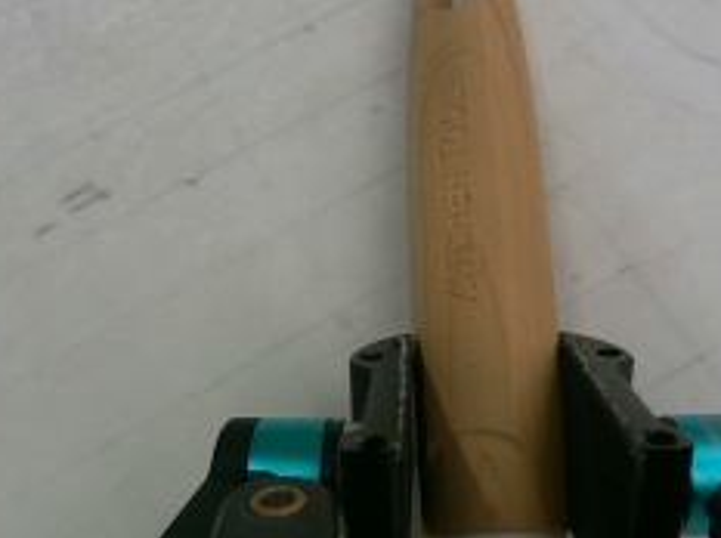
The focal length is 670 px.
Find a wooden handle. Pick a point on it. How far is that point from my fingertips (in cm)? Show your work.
Where the fingertips would meet: at (468, 417), depth: about 11.2 cm
Wooden handle: at (481, 248), depth: about 9.4 cm
Ahead = object depth - fingertip depth = 9.4 - 11.2 = -1.8 cm
Right of the fingertips: about 0.0 cm
Down from the fingertips: about -2.5 cm
Distance = sqrt(ahead^2 + right^2 + down^2) = sqrt((-1.8)^2 + 0.0^2 + (-2.5)^2) = 3.1 cm
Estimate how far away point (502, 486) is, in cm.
8.6
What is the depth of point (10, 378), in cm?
12.0
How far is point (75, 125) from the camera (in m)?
0.133
